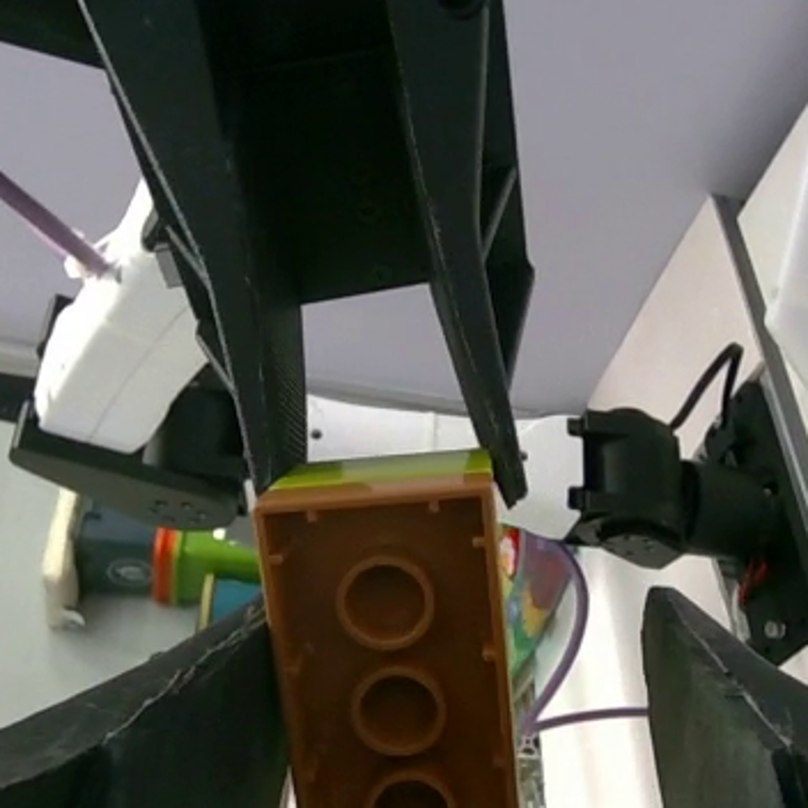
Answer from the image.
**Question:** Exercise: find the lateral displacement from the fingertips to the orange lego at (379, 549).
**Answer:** left: 1.2 centimeters

